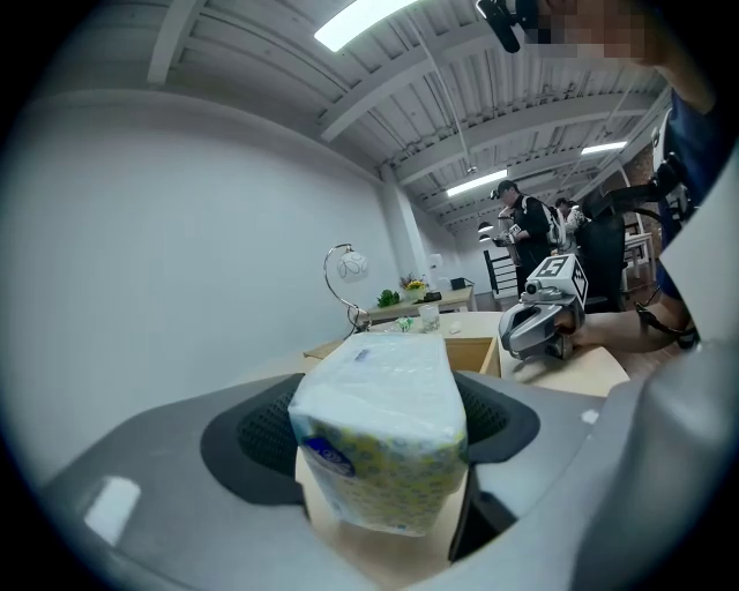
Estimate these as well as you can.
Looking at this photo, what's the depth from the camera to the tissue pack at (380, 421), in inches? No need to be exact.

~2in

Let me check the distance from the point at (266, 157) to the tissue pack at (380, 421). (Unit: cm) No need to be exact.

~183cm

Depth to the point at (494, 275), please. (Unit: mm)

~3680mm

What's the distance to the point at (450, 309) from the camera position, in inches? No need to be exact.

~44in

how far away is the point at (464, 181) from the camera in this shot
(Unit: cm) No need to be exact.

~263cm

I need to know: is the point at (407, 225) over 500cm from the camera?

Nope

